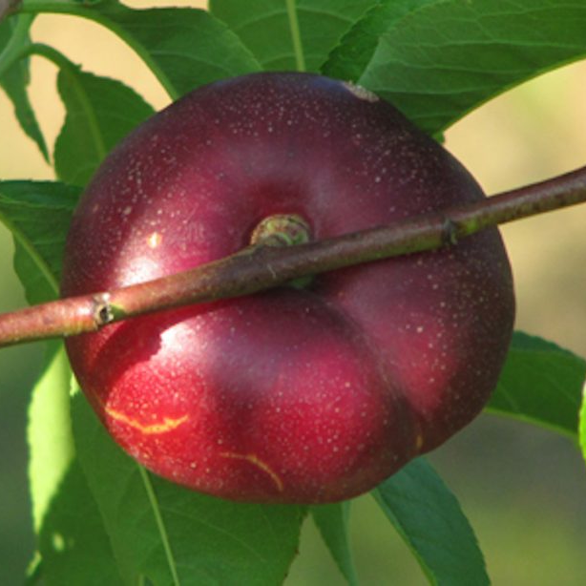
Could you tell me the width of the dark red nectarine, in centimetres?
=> 5.9 centimeters.
